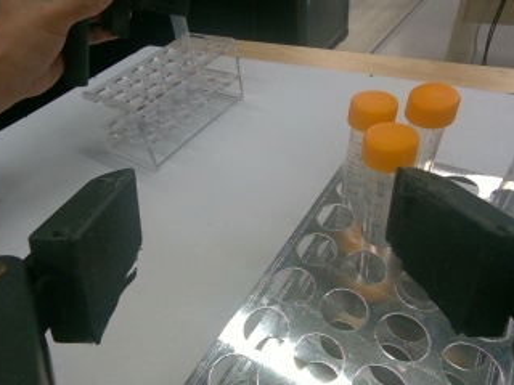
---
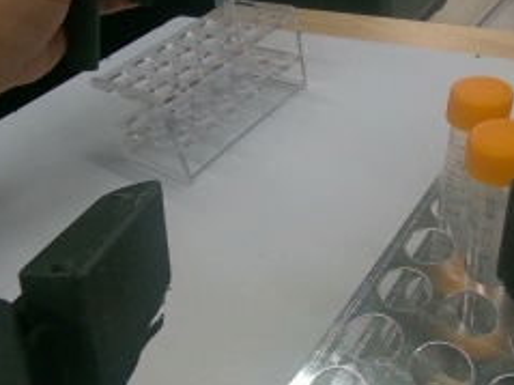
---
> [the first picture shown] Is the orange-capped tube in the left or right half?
right
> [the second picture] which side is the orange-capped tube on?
right
